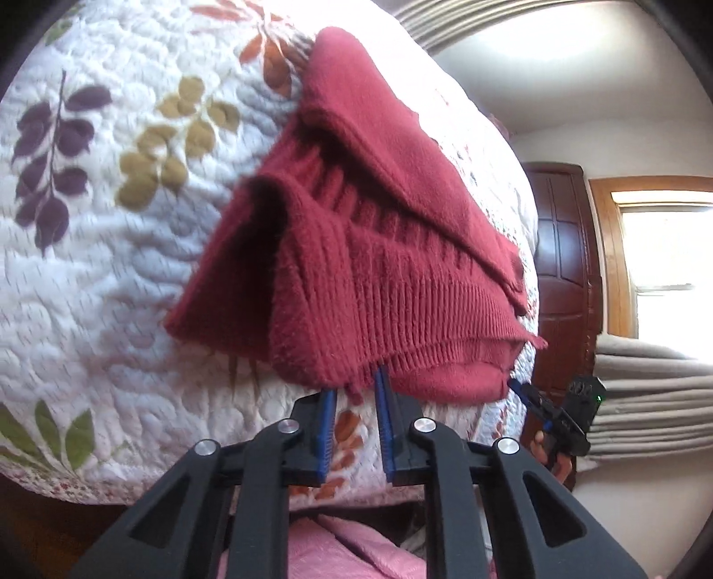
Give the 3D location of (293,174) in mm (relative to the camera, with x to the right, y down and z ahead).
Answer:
(-37, -77, 146)

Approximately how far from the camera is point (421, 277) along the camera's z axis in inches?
7.81

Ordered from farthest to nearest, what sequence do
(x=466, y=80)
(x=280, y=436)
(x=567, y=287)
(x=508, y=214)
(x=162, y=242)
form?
(x=466, y=80), (x=567, y=287), (x=508, y=214), (x=162, y=242), (x=280, y=436)

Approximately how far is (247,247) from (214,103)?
0.103 metres

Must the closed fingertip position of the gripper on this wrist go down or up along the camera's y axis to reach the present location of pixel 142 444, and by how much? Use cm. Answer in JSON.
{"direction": "down", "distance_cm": 5.3}

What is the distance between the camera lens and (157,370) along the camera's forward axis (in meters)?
0.117

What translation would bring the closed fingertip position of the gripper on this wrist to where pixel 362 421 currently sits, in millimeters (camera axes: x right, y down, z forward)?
(5, 58, 70)

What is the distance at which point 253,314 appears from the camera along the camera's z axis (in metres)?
0.137

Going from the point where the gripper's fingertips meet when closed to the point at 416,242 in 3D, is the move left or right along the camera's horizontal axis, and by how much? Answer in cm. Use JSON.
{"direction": "right", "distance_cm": 5.2}

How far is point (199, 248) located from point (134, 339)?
0.199 feet

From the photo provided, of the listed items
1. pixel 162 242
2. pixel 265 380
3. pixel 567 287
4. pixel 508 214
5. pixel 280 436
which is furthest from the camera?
pixel 567 287

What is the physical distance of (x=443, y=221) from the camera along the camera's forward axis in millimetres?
238

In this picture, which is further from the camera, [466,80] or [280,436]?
[466,80]

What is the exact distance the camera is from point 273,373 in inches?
6.53

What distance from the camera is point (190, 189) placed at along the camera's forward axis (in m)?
0.119

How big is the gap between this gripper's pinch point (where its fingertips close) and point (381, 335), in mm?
53

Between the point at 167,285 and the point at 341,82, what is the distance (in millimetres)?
194

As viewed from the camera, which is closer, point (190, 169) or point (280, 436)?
point (280, 436)

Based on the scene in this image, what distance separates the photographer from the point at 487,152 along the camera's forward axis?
0.910m

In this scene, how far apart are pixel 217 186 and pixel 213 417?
13.6 cm

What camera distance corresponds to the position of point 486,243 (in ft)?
0.943

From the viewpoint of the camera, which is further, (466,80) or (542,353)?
(466,80)

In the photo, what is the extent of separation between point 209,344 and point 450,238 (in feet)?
0.741

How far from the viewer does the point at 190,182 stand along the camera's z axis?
4.68 inches

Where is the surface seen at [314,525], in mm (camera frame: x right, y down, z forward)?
(-64, 344, 318)

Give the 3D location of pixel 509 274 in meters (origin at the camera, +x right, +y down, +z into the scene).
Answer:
(0.218, -0.042, 0.347)

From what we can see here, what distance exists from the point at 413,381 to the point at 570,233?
56.68 inches
